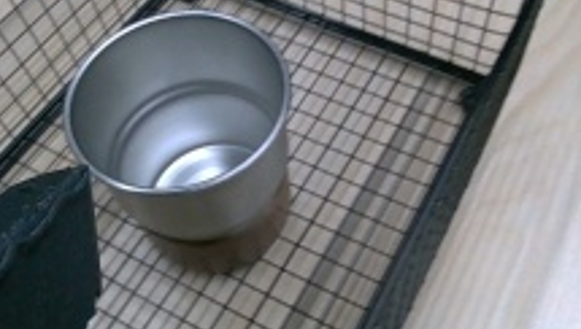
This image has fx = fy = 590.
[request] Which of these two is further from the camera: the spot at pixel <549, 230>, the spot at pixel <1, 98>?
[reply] the spot at pixel <1, 98>
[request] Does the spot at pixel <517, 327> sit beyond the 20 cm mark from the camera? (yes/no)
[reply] yes
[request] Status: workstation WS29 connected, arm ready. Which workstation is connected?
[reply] WS29
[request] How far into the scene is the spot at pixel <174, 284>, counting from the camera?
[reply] approx. 26.1 cm
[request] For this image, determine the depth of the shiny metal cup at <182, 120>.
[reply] approx. 26.7 cm
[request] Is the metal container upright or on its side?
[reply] It is standing upright.
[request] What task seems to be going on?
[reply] A gripper seems to be placing something in a wire basket or picking it up from there.
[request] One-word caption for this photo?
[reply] Cup
